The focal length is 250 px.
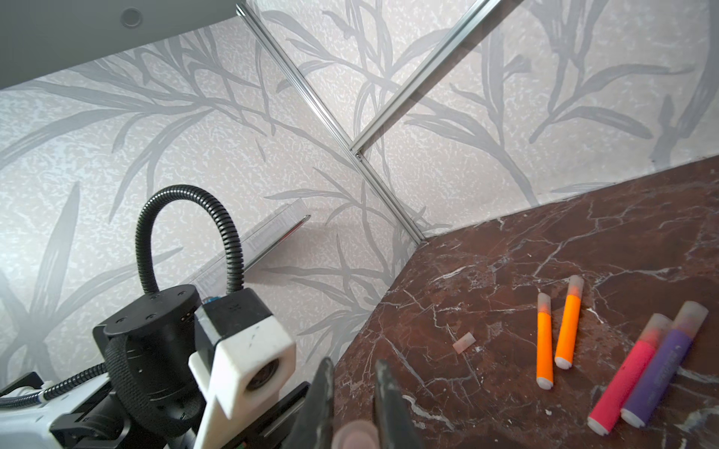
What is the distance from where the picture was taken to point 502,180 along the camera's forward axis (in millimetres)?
632

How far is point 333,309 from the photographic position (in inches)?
30.00

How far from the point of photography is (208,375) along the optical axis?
0.125 meters

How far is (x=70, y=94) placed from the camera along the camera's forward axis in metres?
0.588

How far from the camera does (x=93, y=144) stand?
0.589m

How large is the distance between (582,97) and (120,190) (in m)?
0.978

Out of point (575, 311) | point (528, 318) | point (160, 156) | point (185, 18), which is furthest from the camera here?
point (185, 18)

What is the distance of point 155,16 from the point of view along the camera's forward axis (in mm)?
657

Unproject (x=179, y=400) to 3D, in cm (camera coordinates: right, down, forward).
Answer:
(-11.9, 11.5, 17.7)

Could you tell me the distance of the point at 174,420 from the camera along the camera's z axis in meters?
0.173

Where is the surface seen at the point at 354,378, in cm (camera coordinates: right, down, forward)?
(0.1, 4.6, 8.1)

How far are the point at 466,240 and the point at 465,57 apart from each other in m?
0.401

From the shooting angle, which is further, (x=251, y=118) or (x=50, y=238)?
(x=251, y=118)

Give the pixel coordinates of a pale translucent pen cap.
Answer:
[356,435]

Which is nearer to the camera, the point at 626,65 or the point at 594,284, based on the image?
the point at 594,284

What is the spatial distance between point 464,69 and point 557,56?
16.0cm

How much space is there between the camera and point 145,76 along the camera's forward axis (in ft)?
2.185

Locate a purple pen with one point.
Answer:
(661, 369)

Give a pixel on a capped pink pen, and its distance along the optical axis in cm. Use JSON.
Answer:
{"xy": [622, 384], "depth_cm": 24.2}

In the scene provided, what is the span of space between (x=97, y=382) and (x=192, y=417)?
12.9 centimetres
